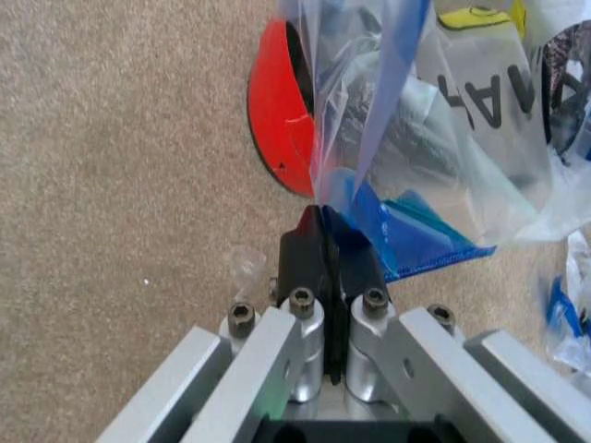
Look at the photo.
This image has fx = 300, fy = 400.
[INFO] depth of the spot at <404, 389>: 8 centimeters.
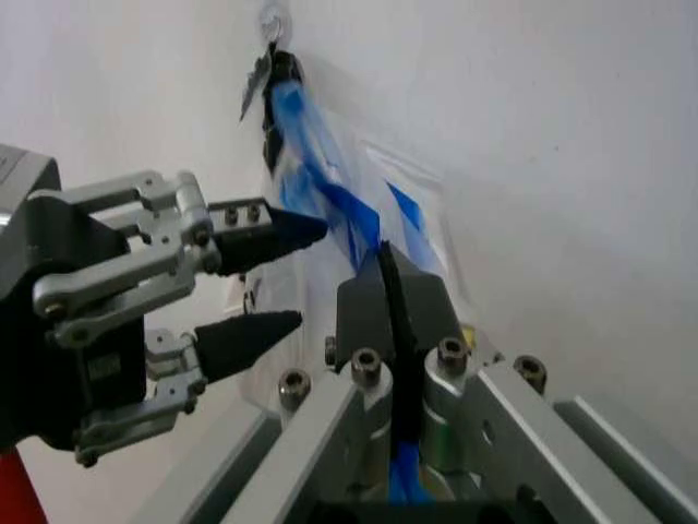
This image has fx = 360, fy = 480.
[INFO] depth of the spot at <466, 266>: 36 centimeters.
